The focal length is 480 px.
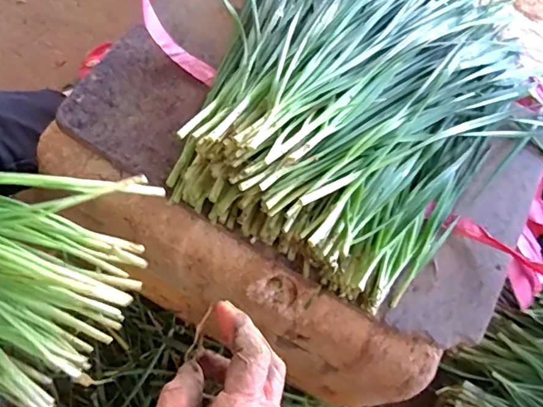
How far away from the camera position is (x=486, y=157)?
19.26 inches

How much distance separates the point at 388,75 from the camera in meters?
0.42

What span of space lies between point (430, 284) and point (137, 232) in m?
0.27

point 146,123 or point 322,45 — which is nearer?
point 322,45

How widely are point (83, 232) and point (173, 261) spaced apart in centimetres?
16.8

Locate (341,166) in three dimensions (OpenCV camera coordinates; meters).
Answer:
(0.053, -0.028, 0.372)

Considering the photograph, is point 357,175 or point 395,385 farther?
point 395,385

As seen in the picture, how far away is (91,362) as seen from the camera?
24.91 inches

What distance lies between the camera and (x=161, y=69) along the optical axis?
470 mm

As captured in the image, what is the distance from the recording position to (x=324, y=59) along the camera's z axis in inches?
15.64

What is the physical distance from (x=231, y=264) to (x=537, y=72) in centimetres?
41.3

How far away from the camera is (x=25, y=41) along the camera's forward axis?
860 mm

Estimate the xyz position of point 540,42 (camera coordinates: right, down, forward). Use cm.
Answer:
(33.1, -19.9, 61.0)

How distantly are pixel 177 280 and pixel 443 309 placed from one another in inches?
10.49

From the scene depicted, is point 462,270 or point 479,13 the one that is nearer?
point 462,270

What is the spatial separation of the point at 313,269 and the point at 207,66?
0.23 meters

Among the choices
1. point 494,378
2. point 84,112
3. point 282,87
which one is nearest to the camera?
point 282,87

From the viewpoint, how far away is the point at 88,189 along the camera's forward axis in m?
0.30

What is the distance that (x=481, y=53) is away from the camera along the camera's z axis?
483 millimetres

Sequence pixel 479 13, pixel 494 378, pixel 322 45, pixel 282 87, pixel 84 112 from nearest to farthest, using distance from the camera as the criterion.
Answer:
1. pixel 282 87
2. pixel 322 45
3. pixel 84 112
4. pixel 479 13
5. pixel 494 378

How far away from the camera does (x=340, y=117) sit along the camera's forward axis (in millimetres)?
383

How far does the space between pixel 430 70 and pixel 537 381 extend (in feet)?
1.41

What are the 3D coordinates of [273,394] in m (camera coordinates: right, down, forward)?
(0.001, 0.110, 0.279)
